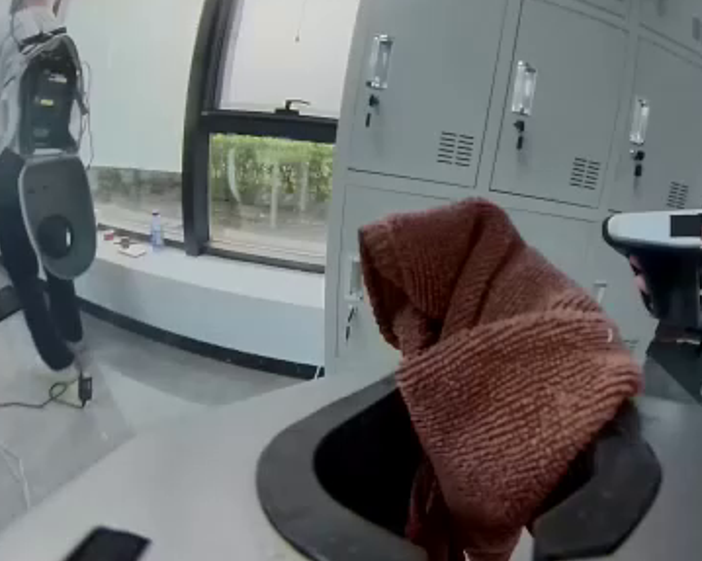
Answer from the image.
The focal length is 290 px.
estimated depth of the cloth near [489, 368] (cm) = 6.6
estimated depth of pixel [210, 12] (cm) = 111.2
estimated depth of pixel [296, 92] (cm) = 129.4
estimated depth of pixel [444, 411] (cm) = 7.2
